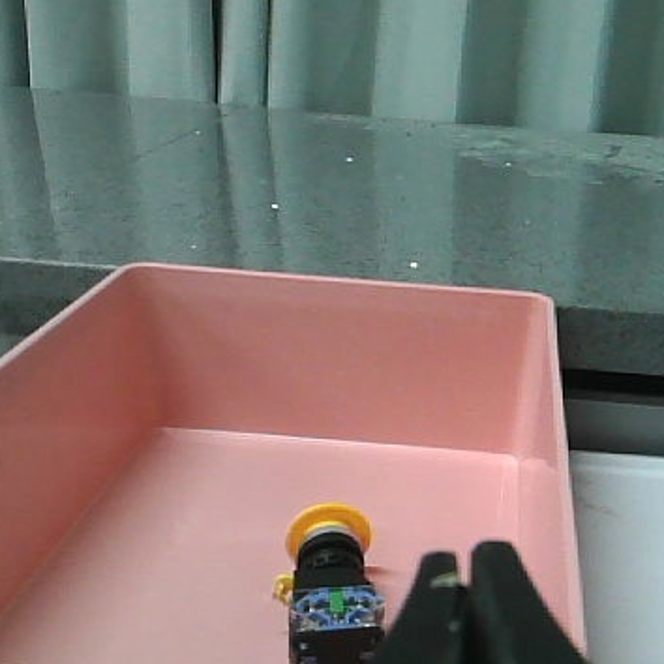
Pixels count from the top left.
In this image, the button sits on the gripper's left.
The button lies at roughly 37.2 centimetres from the camera.
